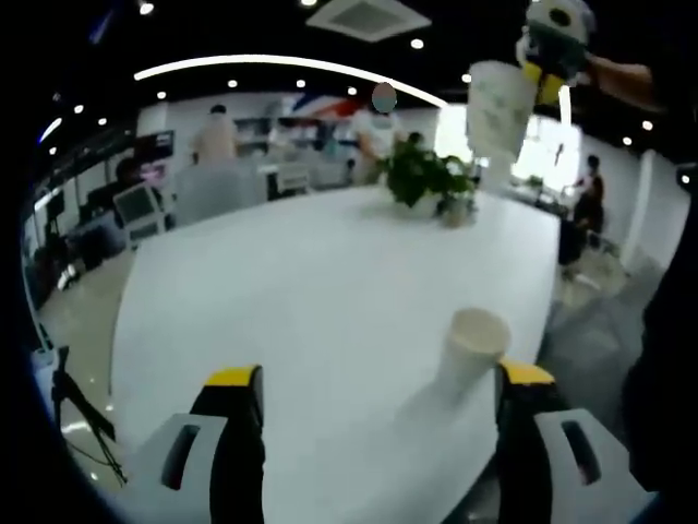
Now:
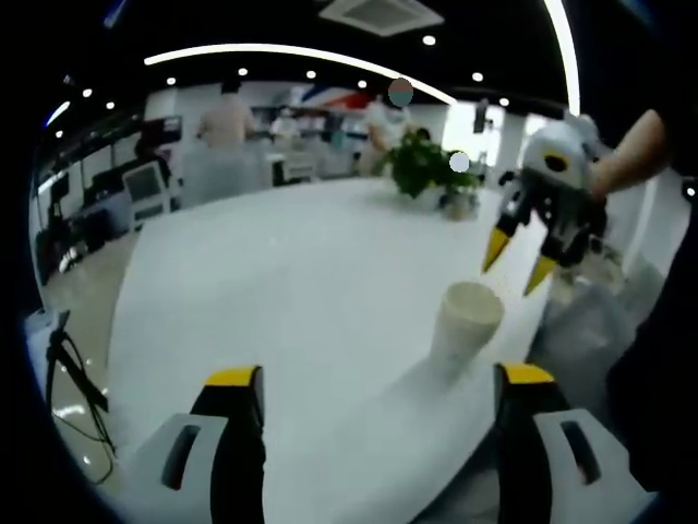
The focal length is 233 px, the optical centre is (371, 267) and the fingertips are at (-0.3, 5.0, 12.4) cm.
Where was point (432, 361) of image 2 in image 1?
[438, 385]
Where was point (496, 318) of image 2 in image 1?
[502, 346]
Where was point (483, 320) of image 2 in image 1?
[489, 349]
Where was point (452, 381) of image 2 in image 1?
[458, 402]
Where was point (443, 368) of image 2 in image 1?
[449, 390]
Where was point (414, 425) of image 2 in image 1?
[423, 448]
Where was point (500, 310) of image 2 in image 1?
[505, 336]
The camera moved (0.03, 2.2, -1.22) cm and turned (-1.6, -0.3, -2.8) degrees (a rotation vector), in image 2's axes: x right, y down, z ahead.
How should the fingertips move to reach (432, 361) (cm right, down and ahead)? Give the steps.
Same point in image 1: (438, 385)
Lens distortion: too large to triangulate
Depth by eye ≈ 28.5 cm
Right of the camera ≈ 8.1 cm
Down from the camera ≈ 12.6 cm
Offset = (right, down, depth) - fingertips = (8.1, 12.6, 28.5) - (-0.3, 5.0, 12.4) = (8.4, 7.6, 16.1) cm
Is that point where the fingertips would close? no
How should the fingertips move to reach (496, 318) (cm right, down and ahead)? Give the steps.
Same point in image 1: (502, 346)
Lens distortion: too large to triangulate
Depth by eye ≈ 21.9 cm
Right of the camera ≈ 13.4 cm
Down from the camera ≈ 5.4 cm
Offset = (right, down, depth) - fingertips = (13.4, 5.4, 21.9) - (-0.3, 5.0, 12.4) = (13.7, 0.4, 9.5) cm
Is that point where the fingertips would close? no
